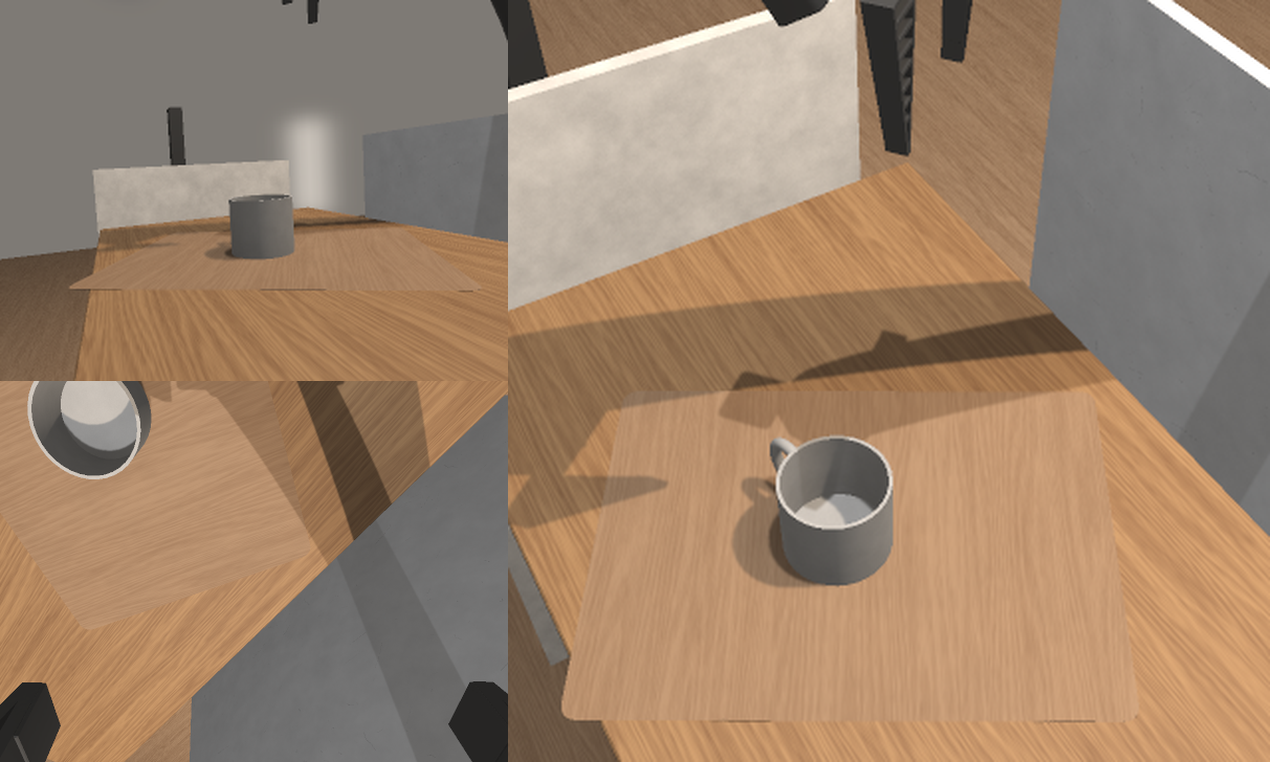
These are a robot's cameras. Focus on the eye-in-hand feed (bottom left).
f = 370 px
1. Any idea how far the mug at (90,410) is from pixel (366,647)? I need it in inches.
roughly 20.6 in
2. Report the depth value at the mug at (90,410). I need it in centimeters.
roughly 37.4 cm
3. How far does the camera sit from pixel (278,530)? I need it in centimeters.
roughly 46.1 cm
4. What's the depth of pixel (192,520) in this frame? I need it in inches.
roughly 17.4 in
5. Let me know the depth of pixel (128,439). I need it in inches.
roughly 15.4 in
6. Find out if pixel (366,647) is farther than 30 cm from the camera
yes
